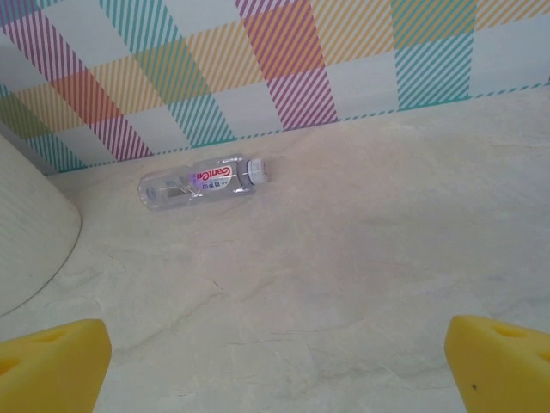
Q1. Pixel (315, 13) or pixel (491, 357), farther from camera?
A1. pixel (315, 13)

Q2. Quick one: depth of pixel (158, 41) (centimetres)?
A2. 46.1

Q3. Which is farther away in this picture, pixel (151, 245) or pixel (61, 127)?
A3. pixel (61, 127)

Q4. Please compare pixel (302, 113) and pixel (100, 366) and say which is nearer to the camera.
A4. pixel (100, 366)

